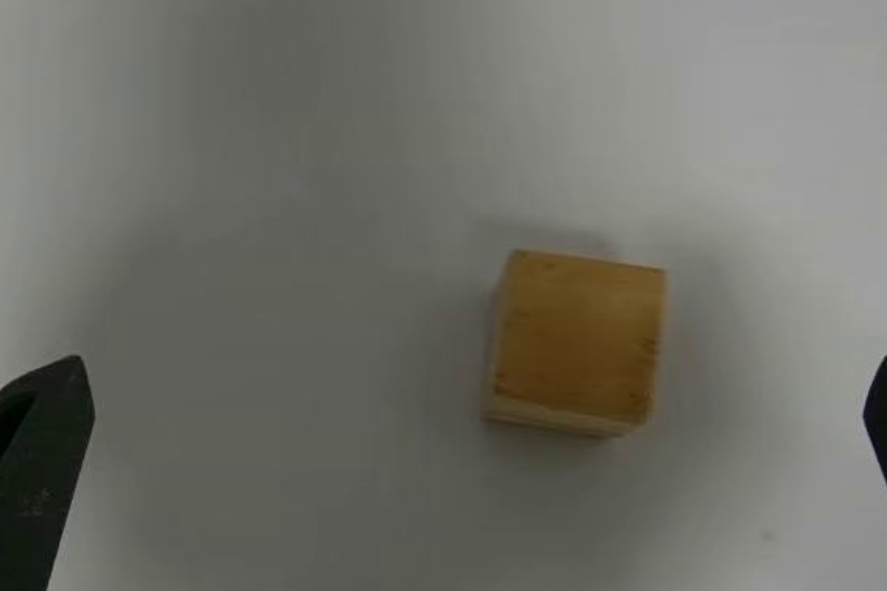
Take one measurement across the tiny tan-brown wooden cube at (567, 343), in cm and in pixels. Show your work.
True size: about 2.9 cm
Edge pixels: (491, 333), (658, 355)
Size in pixels = sqrt((658 - 491)^2 + (355 - 333)^2) = 168 px
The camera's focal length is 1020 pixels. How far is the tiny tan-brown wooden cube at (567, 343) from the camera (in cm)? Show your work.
Distance = focal length * true size / size in pixels = 1020 * 2.9 / 168 = 17.6 cm
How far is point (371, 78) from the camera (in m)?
0.215
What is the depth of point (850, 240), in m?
0.212
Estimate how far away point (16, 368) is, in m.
0.192
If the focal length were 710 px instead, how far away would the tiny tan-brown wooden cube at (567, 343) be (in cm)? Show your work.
Distance = focal length * true size / size in pixels = 710 * 2.9 / 168 = 12.3 cm
